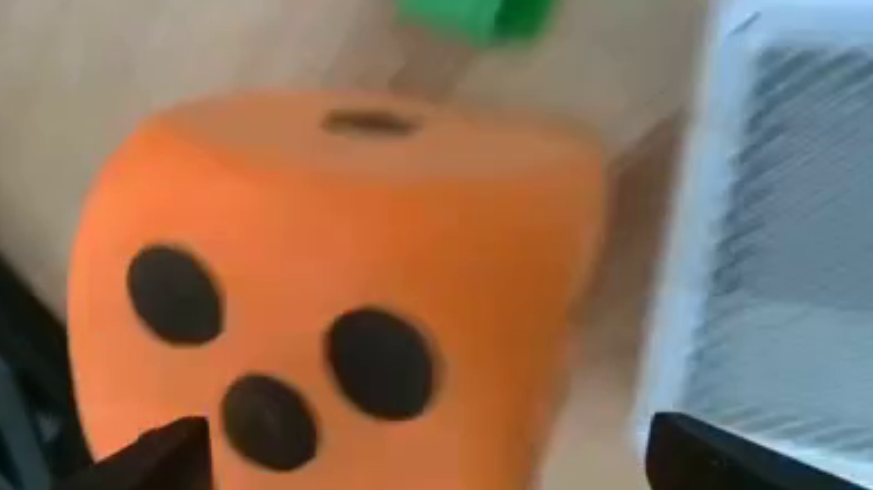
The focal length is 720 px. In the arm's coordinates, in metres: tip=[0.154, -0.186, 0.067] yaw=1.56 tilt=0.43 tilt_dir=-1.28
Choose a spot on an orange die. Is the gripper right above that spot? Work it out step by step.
Orange die: pixel (332, 328)
Where the gripper would land: (433, 422)
Offset right in the image ≈ -0.016 m
Offset up in the image ≈ 0.014 m
Image right, in the arm's axes = (cos(yaw), sin(yaw)) = (cos(1.56), sin(1.56)) = (0.011, 1.000)
Image up, in the arm's axes = (-sin(yaw), cos(yaw)) = (-1.000, 0.011)
Move = offset right × image right + offset up × image up = -0.016 × (0.011, 1.000) + 0.014 × (-1.000, 0.011) = (-0.014, -0.016) m
New position = tip + move = (0.154, -0.186) + (-0.014, -0.016) = (0.140, -0.202) m
Distance to move = √((-0.014)² + (-0.016)²) = 0.021 m
Lined up (within 0.02 m)? 0.021 ≥ 0.02, so no
